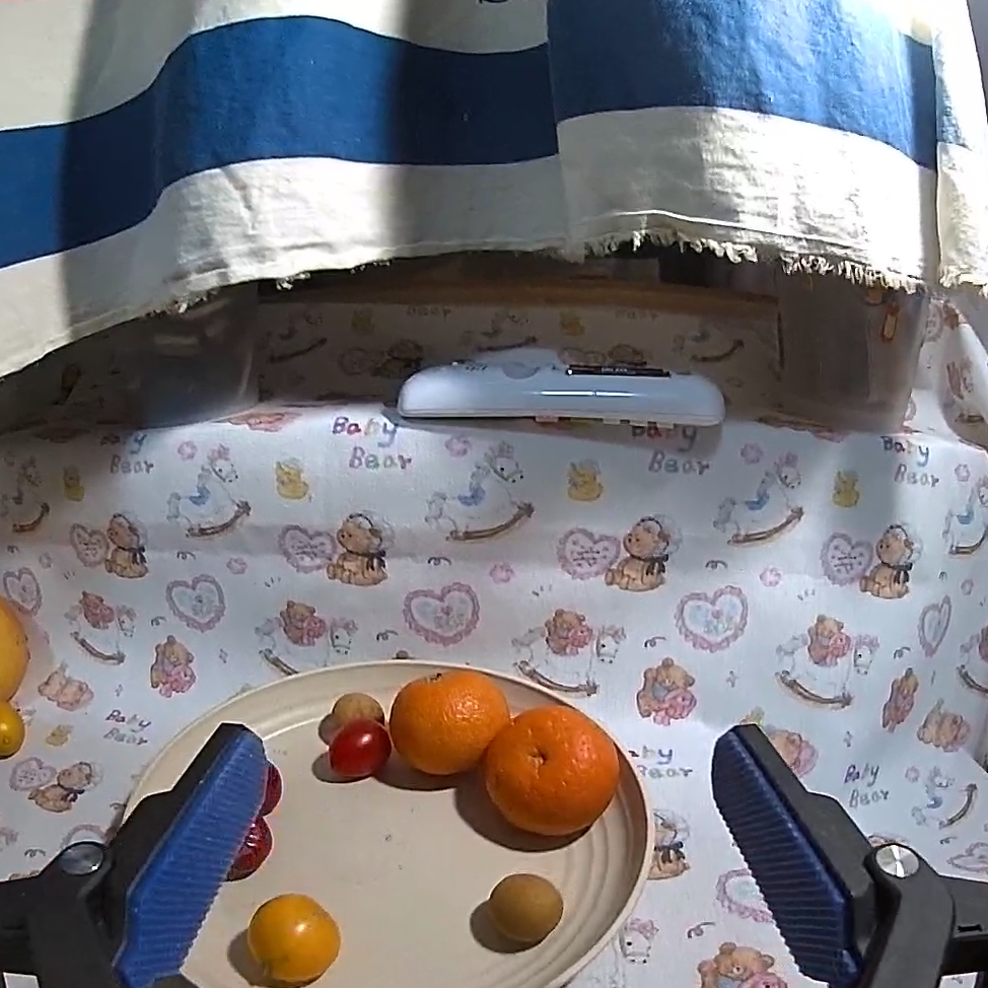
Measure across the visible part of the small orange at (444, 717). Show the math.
Physical size ~ 4.7 cm
Opposite edges: (409, 763), (480, 673)
Apparent size = sqrt((480 - 409)**2 + (763 - 673)**2) = 115 px
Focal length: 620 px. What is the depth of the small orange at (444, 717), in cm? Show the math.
Depth = focal length * physical size / apparent size = 620 * 4.7 / 115 = 25.3 cm
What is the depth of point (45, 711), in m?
0.282
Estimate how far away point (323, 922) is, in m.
0.157
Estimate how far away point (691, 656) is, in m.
0.293
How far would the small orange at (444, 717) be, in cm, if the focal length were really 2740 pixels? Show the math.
Depth = focal length * physical size / apparent size = 2740 * 4.7 / 115 = 112.0 cm
